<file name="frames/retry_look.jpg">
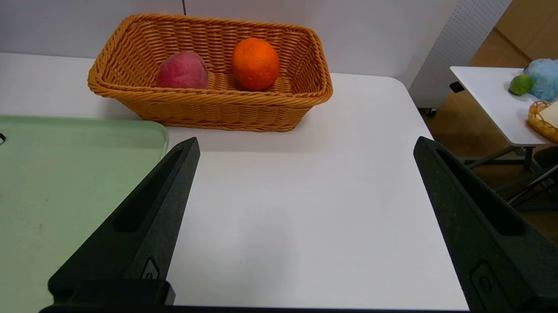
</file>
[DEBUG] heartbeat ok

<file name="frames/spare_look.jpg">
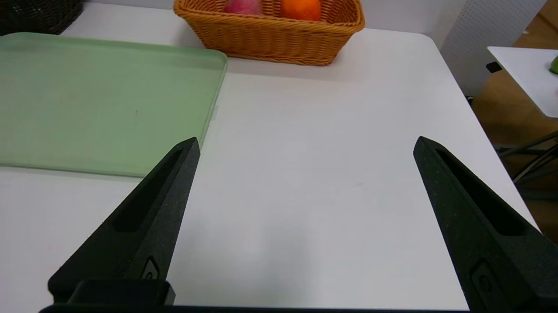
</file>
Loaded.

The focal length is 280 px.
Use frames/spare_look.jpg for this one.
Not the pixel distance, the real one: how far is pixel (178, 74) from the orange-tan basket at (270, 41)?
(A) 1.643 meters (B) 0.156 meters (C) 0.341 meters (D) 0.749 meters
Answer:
B
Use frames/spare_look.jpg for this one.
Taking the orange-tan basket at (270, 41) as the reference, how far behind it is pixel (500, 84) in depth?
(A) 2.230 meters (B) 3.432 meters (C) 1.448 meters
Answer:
C
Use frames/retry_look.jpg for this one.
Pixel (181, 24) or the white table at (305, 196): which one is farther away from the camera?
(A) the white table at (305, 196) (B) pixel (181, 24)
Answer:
B
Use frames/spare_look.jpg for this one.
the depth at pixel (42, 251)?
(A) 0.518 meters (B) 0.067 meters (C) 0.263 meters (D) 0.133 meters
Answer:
C
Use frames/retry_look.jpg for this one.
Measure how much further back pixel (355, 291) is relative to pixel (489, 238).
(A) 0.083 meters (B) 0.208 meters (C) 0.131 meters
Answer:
B
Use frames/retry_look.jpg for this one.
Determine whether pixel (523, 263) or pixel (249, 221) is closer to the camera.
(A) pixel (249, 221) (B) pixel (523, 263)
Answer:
B
